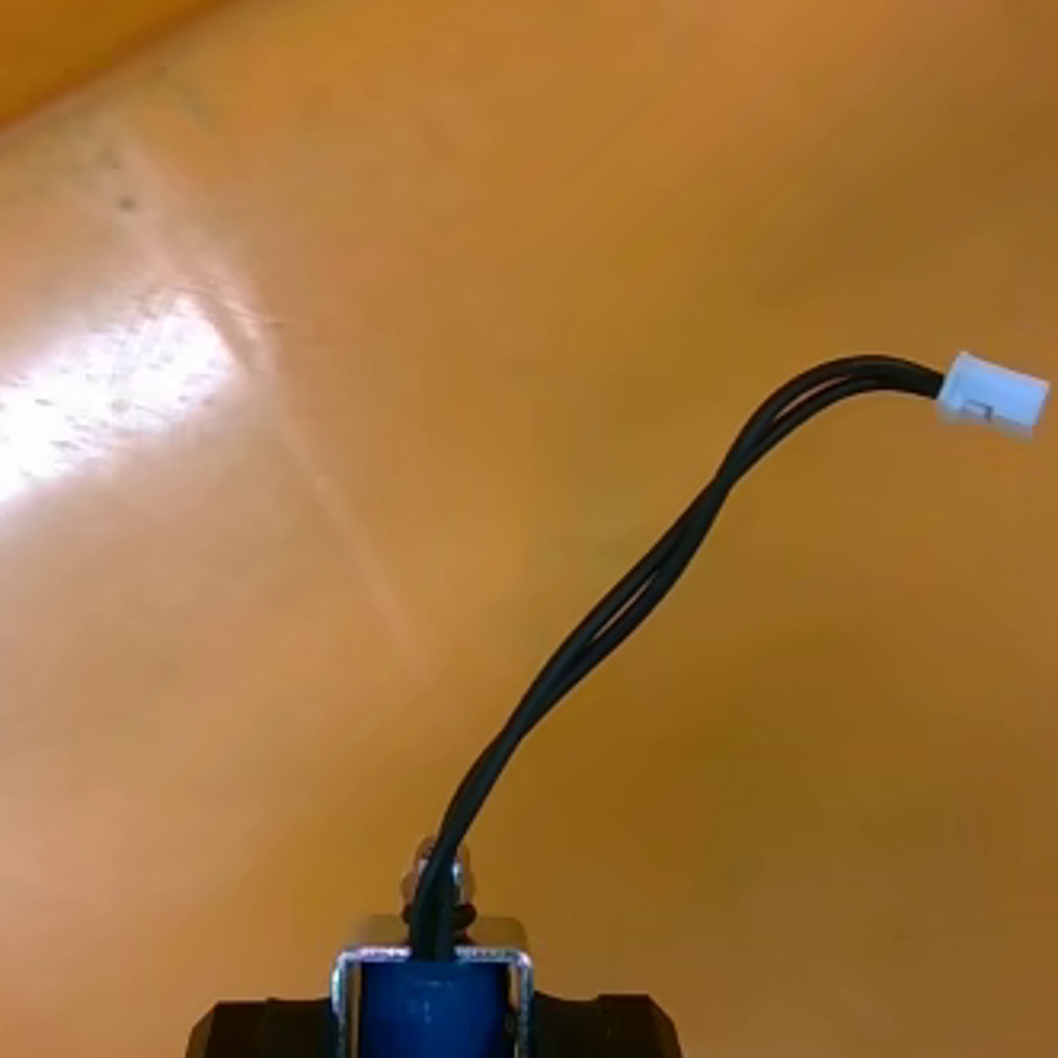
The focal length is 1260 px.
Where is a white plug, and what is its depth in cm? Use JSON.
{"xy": [995, 394], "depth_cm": 16.0}
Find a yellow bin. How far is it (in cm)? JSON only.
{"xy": [663, 27], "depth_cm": 15.9}
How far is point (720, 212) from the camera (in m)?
0.160
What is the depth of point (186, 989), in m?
0.165
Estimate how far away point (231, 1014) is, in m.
0.099
